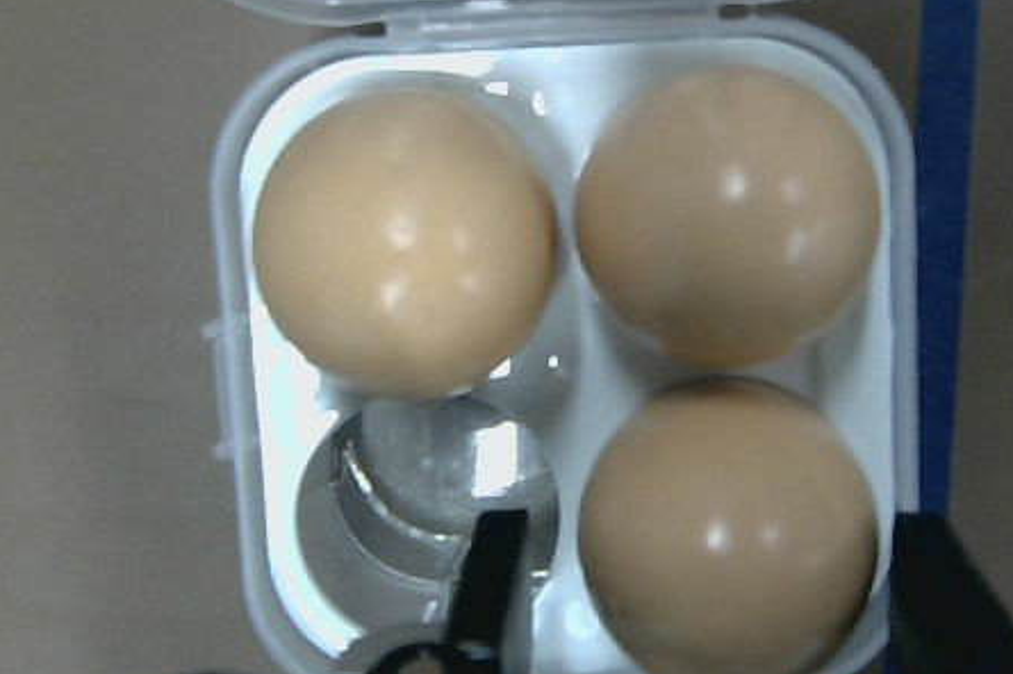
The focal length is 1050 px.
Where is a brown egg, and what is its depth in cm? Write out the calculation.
Position in the image: (727, 522)
Opposite edges: (629, 424), (830, 654)
Span in pixels = √((830 − 629)² + (654 − 424)²) = 305 px
True span ≈ 3.9 cm
Distance = focal length × true span / span in pixels = 1050 × 3.9 / 305 = 13.4 cm
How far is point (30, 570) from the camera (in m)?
0.196
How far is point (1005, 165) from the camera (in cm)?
18.6
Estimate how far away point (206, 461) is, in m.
0.193
